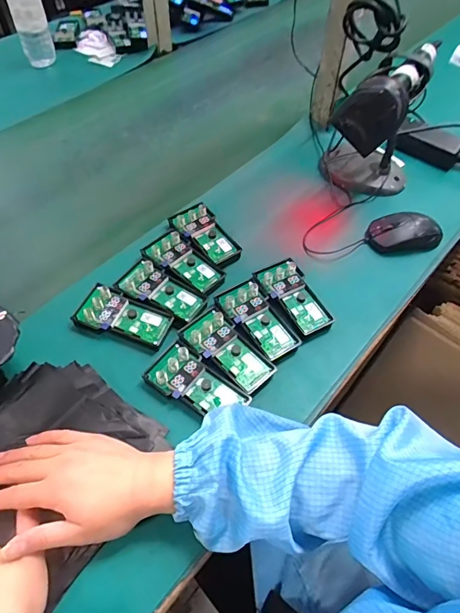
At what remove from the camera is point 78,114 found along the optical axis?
0.853 m

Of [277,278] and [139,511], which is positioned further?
[277,278]

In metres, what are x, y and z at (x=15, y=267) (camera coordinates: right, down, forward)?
(-0.339, -0.061, 0.672)

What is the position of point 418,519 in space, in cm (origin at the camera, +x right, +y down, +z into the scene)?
(14.6, 16.6, 33.1)

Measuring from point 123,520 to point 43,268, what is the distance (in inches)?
17.56

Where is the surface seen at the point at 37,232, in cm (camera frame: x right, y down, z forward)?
(-31.9, -12.3, 70.4)

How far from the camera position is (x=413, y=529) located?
0.332 meters

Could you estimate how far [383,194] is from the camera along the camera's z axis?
0.722 metres

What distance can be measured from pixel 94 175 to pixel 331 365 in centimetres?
52.8

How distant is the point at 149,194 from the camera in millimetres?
735

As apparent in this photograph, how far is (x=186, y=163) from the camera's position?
74.7cm

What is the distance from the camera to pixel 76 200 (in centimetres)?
73.2

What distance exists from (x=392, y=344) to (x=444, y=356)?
0.086 meters

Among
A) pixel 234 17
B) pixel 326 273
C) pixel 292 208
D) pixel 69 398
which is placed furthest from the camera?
pixel 234 17

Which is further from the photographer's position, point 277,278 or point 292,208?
point 292,208

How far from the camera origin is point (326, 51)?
2.396ft

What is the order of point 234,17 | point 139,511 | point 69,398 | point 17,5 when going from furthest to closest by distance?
point 234,17 > point 17,5 > point 69,398 > point 139,511

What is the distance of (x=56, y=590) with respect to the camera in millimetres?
373

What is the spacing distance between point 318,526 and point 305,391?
0.152 meters

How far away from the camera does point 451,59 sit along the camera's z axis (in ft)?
3.636

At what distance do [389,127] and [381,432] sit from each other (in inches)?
15.10

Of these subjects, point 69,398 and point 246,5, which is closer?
point 69,398

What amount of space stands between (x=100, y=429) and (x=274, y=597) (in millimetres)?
275
